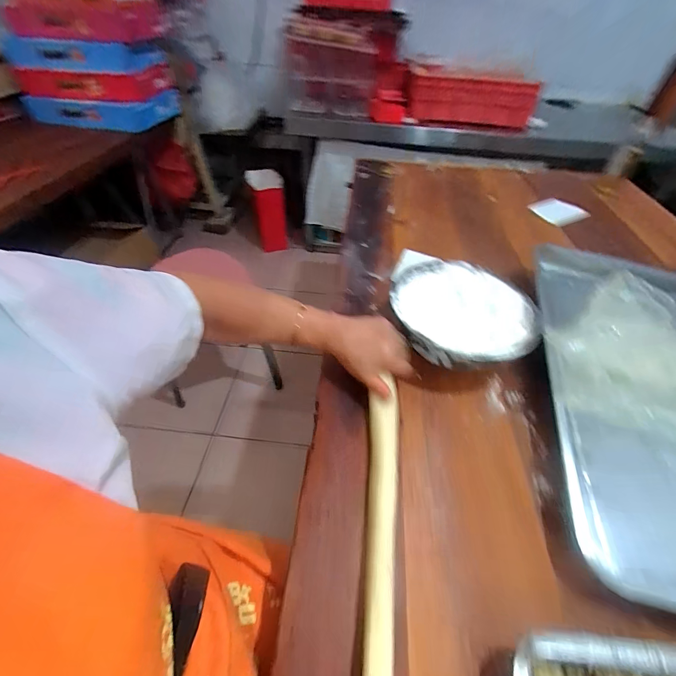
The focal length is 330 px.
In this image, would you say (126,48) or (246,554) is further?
(126,48)

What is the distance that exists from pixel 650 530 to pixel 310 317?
0.486m

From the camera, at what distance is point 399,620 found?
31.1 cm

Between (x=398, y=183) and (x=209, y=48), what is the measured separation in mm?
1746

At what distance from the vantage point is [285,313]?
17.22 inches

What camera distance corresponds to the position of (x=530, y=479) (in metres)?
0.412

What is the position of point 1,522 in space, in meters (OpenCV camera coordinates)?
(-0.144, 0.080, 0.140)

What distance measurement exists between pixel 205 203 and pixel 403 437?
2168 millimetres

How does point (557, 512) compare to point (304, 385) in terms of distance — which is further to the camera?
point (304, 385)

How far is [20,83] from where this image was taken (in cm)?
125.5

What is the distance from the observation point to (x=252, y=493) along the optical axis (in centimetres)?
109.5

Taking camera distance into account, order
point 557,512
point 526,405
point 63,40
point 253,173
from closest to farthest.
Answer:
point 557,512 → point 526,405 → point 63,40 → point 253,173

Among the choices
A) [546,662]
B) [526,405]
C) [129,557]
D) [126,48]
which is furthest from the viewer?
[126,48]

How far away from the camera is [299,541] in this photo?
0.362m

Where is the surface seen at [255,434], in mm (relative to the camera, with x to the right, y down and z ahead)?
(-294, 347, 1165)

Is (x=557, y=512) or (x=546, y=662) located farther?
(x=557, y=512)

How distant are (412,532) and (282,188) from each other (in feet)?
5.929

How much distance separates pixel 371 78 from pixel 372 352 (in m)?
1.334

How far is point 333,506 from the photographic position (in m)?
0.382

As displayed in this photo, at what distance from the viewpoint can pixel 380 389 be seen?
1.476 feet

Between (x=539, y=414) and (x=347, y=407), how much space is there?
280mm

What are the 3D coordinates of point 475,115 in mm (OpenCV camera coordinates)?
(581, -941, 1378)

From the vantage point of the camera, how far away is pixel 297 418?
1.188 metres
